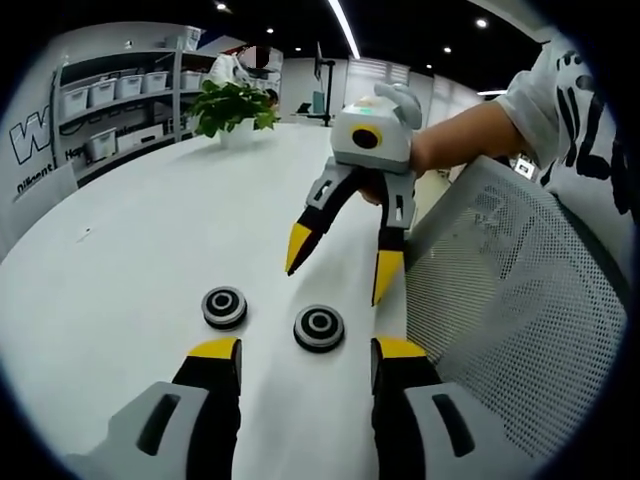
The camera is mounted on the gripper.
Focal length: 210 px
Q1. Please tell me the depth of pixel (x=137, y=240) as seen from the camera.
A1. Around 25.0 cm.

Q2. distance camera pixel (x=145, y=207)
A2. Depth: 33.3 cm.

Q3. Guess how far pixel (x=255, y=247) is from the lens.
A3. Somewhere near 26.8 cm.

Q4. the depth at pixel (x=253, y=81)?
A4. Somewhere near 288.5 cm.

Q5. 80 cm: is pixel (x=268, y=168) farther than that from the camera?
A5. no

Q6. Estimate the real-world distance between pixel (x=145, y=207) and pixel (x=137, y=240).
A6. approx 12.9 cm

